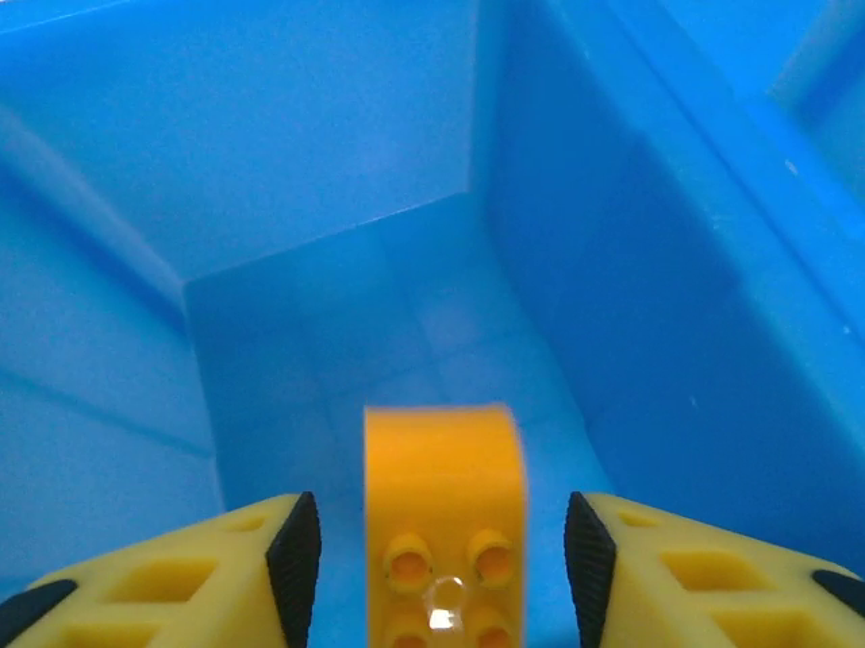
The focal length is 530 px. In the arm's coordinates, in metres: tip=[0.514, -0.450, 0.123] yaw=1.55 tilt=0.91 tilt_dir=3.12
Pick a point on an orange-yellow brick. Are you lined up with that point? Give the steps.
Orange-yellow brick: pixel (443, 466)
Going straight down, the gripper lands at: (442, 520)
Error right in the image ≈ 0.001 m
Error up in the image ≈ 0.006 m
Image right, in the arm's axes = (cos(yaw), sin(yaw)) = (cos(1.55), sin(1.55)) = (0.021, 1.000)
Image up, in the arm's axes = (-sin(yaw), cos(yaw)) = (-1.000, 0.021)
Move = error right * image right + error up * image up = 0.001 * (0.021, 1.000) + 0.006 * (-1.000, 0.021) = (-0.006, 0.001) m
Target = tip + move = (0.514, -0.450) + (-0.006, 0.001) = (0.508, -0.449) m
Distance to move = sqrt((-0.006)^2 + 0.001^2) = 0.006 m
Lined up (within 0.02 m)? 0.006 < 0.02, so yes
